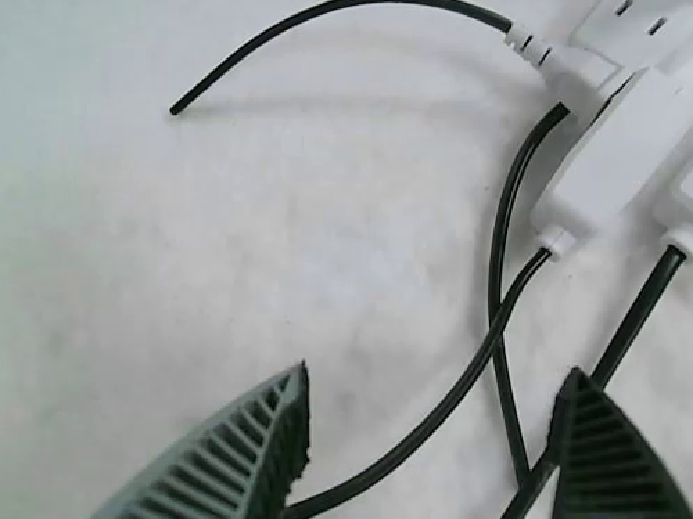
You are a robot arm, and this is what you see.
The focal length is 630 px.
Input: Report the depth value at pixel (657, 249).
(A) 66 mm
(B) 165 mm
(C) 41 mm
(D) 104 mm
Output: B
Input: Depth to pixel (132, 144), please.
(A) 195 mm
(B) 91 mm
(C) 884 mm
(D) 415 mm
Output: A
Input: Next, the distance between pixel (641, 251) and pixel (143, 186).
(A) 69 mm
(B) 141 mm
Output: B
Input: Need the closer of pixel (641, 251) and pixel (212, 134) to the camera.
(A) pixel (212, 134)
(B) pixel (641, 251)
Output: B
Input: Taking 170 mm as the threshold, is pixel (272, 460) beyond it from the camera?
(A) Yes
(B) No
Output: B
